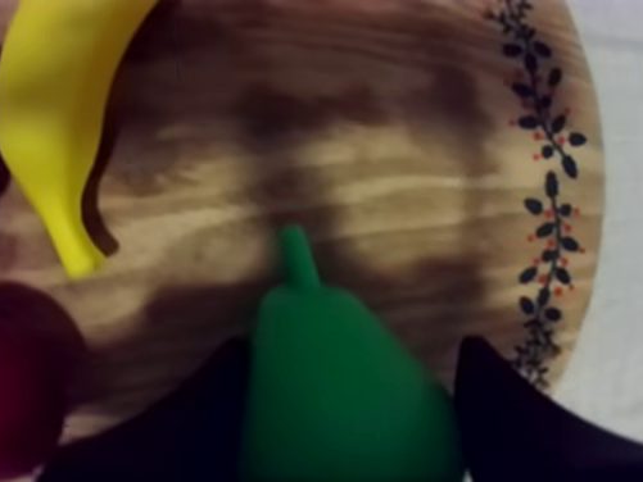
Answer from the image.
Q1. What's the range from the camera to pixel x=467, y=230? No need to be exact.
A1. 15 cm.

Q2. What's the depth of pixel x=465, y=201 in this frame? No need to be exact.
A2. 15 cm.

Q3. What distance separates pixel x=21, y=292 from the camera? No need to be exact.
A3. 13 cm.

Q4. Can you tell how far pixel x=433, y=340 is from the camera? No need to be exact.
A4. 15 cm.

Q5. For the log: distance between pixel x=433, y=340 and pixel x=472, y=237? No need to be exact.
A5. 3 cm.

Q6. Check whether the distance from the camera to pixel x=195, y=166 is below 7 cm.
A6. No.

